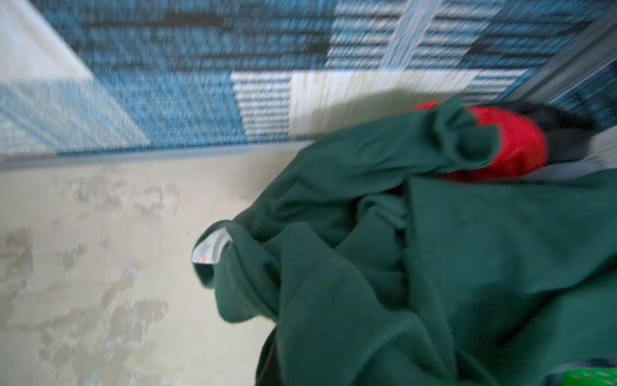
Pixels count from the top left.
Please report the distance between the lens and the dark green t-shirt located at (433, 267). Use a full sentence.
The depth of the dark green t-shirt located at (433, 267) is 16.2 centimetres.
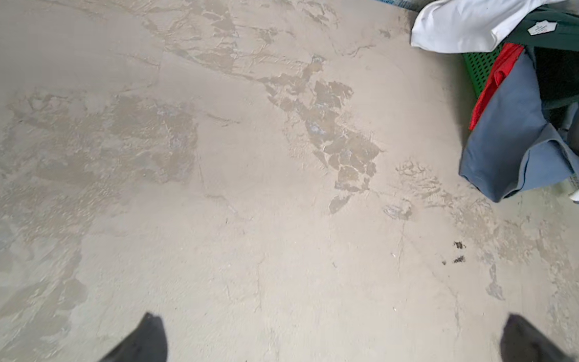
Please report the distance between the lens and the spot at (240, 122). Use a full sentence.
The depth of the spot at (240, 122) is 37.6 centimetres.
